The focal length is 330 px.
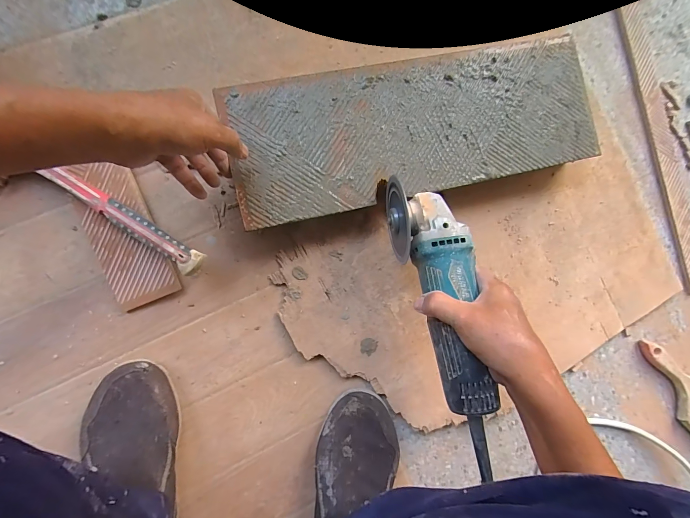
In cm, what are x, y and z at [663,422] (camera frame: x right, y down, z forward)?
(51.6, 26.5, 53.2)

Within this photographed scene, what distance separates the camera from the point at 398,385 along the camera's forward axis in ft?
1.50

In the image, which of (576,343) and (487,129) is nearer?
(487,129)

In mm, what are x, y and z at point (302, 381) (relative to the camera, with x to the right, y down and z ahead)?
(-59, 170, 456)

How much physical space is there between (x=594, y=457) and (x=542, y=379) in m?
0.07

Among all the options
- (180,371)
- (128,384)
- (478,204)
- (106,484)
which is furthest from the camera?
(478,204)

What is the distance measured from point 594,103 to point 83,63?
0.73 m

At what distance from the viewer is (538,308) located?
1.637 ft

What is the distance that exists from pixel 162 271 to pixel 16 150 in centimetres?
22.7

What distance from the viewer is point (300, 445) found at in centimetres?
45.5

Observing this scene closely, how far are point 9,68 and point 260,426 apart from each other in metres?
0.55

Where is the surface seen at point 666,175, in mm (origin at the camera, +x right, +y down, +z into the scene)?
(522, -136, 533)

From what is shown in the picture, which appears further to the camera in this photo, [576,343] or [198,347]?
[576,343]

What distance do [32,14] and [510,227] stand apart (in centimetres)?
70.1

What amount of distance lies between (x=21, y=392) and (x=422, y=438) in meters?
0.53

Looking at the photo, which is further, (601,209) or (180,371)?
(601,209)

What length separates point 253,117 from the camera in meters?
0.40

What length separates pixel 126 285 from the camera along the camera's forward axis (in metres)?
0.41

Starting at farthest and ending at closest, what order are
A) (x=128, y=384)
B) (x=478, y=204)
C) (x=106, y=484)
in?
(x=478, y=204) > (x=128, y=384) > (x=106, y=484)

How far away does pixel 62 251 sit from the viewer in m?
0.41

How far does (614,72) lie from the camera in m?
0.53

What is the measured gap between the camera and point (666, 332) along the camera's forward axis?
1.767 ft

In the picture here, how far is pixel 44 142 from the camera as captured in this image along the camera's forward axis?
0.21m
